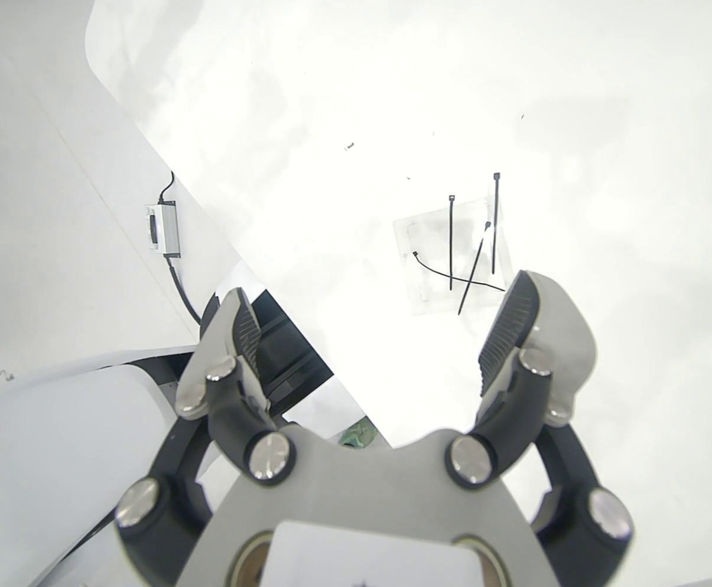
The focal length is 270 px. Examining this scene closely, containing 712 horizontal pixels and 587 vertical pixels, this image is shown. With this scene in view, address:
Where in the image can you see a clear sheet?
[419,240]

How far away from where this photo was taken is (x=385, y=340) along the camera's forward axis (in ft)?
1.028

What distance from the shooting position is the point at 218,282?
4.521 ft

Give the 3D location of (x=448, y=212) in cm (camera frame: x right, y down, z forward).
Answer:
(9.4, -8.2, 25.4)

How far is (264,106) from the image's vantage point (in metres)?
0.312

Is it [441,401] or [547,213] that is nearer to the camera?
[547,213]

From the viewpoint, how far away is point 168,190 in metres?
1.380

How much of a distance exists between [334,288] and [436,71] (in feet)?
0.818

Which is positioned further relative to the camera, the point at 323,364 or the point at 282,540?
the point at 323,364

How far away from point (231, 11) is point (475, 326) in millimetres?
471

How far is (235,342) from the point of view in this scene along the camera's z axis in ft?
0.320

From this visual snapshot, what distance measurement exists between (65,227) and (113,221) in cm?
51.9

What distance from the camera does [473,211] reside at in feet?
0.802

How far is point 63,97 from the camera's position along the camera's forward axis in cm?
158.4

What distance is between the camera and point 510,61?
0.206 metres

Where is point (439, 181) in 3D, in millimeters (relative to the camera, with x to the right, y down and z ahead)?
(85, -114, 251)

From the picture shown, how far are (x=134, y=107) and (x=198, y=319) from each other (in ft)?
4.162

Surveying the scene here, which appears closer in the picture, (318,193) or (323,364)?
(318,193)
